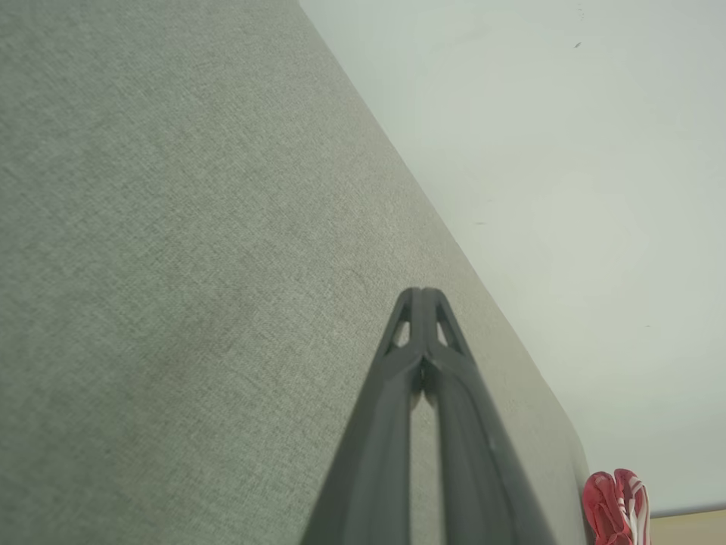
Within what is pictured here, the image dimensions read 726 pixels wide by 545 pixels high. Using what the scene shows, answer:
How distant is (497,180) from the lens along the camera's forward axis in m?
0.592

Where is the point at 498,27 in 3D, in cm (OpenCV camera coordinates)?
(18.3, -33.2, 48.2)

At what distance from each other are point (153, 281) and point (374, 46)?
0.504 metres

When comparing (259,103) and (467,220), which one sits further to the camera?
(467,220)

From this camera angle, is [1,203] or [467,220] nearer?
[1,203]

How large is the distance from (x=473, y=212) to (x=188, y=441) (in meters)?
0.577

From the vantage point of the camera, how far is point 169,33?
0.226 metres

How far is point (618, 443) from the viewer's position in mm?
886

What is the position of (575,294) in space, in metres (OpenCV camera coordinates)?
(0.417, 0.043, 0.674)

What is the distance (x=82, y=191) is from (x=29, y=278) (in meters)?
0.040

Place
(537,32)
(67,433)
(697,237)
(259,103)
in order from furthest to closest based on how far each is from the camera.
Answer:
(697,237)
(537,32)
(259,103)
(67,433)

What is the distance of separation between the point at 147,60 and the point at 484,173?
0.501 meters

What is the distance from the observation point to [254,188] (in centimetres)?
22.4

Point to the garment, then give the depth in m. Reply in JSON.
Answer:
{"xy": [615, 506], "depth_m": 0.438}

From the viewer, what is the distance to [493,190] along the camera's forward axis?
0.602 meters

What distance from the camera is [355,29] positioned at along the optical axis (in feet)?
1.724

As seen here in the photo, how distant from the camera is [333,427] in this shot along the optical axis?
7.87 inches

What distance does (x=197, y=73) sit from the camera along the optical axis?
0.229m
